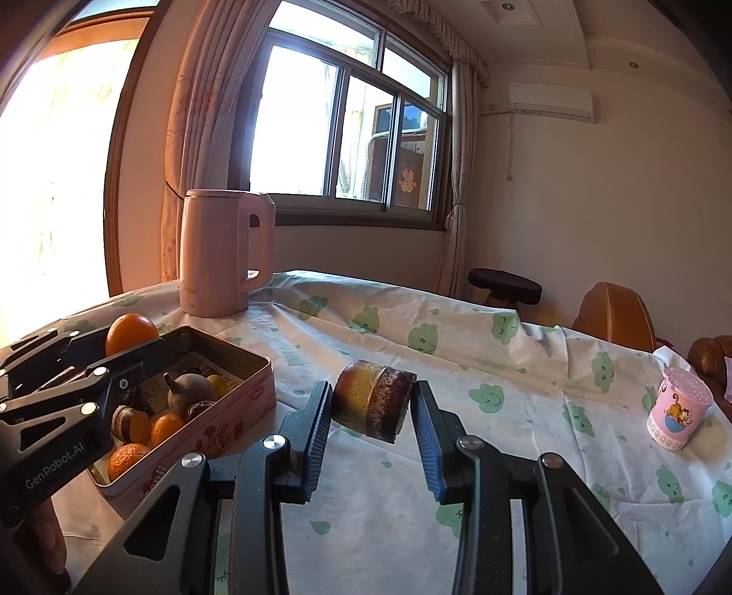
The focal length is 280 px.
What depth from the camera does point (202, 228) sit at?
0.379 metres

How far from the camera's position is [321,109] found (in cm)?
124.3

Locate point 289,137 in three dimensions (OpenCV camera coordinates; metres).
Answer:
(-0.405, -0.909, 1.187)

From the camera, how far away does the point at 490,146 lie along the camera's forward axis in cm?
206.5

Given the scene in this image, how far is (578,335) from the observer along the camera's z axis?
0.348 metres

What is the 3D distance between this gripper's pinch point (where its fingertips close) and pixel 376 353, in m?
0.245

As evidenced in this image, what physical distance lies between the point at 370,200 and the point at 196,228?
5.081 ft

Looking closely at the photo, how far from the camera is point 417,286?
2.239m

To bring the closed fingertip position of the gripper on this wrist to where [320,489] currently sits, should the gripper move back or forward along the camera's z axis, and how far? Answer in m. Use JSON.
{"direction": "forward", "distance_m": 0.046}

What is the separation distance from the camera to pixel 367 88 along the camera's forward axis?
4.508ft

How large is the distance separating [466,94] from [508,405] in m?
2.529

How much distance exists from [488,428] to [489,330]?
171mm

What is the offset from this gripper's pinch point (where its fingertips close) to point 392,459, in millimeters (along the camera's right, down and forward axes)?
(18, 82, 80)

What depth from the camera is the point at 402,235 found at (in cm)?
193.2

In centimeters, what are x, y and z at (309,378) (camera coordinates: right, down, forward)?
(-6.8, 7.1, 30.7)

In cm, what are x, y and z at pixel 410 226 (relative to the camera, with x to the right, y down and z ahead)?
(30.3, -64.5, 196.2)

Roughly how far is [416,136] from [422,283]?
1220 mm

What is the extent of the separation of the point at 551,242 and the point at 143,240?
8.769ft

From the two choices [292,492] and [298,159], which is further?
[298,159]

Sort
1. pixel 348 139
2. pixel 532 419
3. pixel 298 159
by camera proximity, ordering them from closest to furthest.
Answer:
pixel 532 419, pixel 298 159, pixel 348 139

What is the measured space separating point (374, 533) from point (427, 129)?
2508 mm

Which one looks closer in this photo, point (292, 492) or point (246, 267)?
point (292, 492)

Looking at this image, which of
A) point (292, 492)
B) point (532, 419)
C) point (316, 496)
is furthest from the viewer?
point (532, 419)

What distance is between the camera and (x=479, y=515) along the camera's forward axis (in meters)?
0.047

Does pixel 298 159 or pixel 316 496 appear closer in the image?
pixel 316 496

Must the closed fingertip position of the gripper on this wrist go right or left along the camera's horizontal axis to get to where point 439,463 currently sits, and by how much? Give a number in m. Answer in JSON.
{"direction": "right", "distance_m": 0.019}

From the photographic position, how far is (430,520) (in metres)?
0.155
